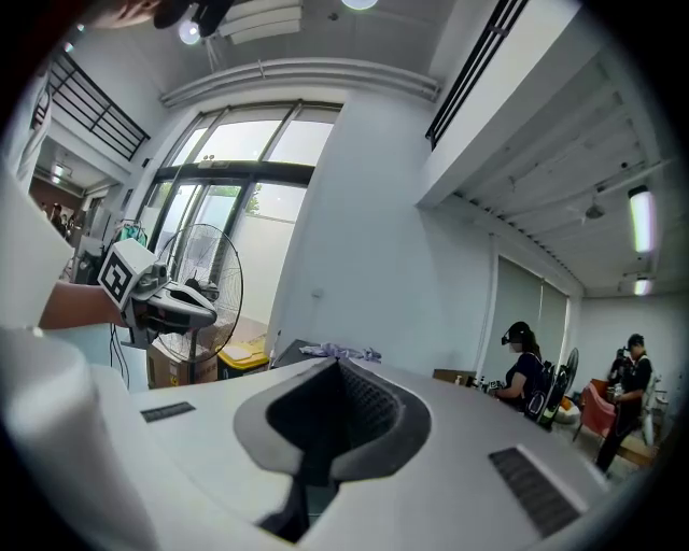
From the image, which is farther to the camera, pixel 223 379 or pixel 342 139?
pixel 342 139

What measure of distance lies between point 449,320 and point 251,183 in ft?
9.379

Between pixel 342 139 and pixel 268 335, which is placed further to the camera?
pixel 342 139

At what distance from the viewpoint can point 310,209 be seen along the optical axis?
1507 millimetres

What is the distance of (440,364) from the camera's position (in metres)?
1.428

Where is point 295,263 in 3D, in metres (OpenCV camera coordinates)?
(-0.432, -0.129, 1.452)

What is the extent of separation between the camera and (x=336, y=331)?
141.3 centimetres

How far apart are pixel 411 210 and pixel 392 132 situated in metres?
1.194

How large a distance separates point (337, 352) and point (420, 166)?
7.096ft

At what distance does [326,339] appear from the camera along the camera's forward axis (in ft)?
4.600

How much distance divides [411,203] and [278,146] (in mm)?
1987

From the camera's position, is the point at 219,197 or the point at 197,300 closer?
the point at 197,300

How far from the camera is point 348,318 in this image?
56.31 inches

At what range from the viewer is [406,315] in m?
1.459

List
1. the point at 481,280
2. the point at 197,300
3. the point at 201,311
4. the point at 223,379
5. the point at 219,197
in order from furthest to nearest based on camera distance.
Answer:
1. the point at 219,197
2. the point at 481,280
3. the point at 223,379
4. the point at 197,300
5. the point at 201,311

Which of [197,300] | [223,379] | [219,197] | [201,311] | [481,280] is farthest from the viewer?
[219,197]

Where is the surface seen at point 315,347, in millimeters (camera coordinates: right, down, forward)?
(-175, 458, 1009)

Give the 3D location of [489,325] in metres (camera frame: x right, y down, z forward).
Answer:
(1.696, 0.560, 1.462)

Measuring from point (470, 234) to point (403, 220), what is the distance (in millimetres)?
898

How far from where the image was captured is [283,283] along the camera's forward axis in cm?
142.6

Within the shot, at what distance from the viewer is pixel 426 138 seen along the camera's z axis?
5.554 ft

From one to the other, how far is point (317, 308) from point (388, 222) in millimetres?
1074

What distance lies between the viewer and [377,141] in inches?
64.36
